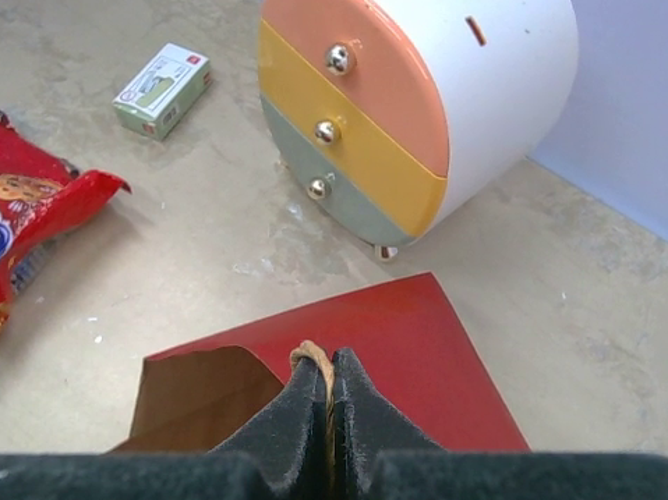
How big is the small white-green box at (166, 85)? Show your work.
Real span ≈ 11.6 cm
Edges: (130, 129), (194, 53)
Apparent span = √((194 - 130)² + (129 - 53)²) = 99 px
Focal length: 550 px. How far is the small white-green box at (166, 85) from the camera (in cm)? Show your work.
Depth = focal length · real span / apparent span = 550 · 11.6 / 99 = 64.4 cm
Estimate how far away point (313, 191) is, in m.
0.53
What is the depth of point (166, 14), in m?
0.70
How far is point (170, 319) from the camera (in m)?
0.52
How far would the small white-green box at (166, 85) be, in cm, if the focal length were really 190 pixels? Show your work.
Depth = focal length · real span / apparent span = 190 · 11.6 / 99 = 22.3 cm
